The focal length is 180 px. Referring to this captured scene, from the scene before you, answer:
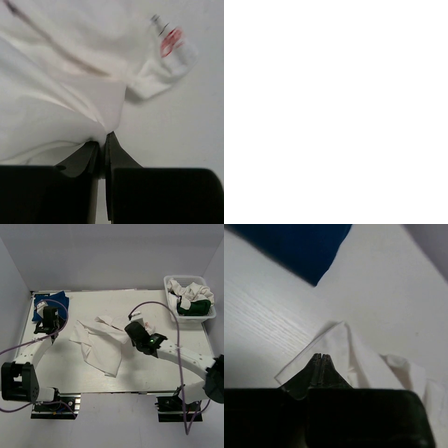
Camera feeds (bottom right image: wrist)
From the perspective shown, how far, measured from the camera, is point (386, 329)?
1.207ft

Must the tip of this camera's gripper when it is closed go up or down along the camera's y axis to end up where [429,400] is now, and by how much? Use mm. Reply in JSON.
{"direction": "down", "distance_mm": 105}

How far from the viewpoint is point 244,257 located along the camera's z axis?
24.6 centimetres

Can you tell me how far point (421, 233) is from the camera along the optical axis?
41.6 cm

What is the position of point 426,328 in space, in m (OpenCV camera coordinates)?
(0.209, -0.018, 0.429)

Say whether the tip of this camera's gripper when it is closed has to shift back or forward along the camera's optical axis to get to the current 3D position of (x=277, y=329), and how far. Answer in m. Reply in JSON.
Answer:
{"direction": "forward", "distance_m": 0.116}

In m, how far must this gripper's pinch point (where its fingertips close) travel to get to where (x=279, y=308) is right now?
0.151

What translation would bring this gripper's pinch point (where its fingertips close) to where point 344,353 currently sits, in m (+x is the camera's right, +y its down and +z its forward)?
(0.026, 0.011, 0.169)

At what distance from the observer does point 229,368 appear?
0.233 metres

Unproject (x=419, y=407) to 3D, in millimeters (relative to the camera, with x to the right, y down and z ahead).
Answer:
(15, 13, 33)

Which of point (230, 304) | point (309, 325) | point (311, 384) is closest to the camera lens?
point (311, 384)

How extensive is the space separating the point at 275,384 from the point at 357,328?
0.553 feet

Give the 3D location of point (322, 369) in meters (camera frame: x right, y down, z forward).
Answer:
(-0.008, 0.019, 0.106)

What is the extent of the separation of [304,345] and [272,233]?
161 millimetres

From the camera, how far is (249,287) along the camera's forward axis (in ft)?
0.815

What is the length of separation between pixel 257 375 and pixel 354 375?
15.9 centimetres

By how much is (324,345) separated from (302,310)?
0.219 feet

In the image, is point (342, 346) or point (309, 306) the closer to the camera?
point (309, 306)

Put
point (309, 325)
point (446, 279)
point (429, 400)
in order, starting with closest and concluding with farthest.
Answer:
point (309, 325), point (429, 400), point (446, 279)

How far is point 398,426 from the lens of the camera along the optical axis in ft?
0.099

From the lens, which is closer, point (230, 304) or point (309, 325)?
point (230, 304)

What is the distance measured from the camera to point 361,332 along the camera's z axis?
13.34 inches

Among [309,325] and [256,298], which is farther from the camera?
[309,325]

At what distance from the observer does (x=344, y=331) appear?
0.320 metres

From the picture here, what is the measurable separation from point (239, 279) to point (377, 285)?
242 millimetres

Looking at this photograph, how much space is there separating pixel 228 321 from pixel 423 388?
1.132 ft

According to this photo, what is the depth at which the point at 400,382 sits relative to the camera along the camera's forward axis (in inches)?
13.25
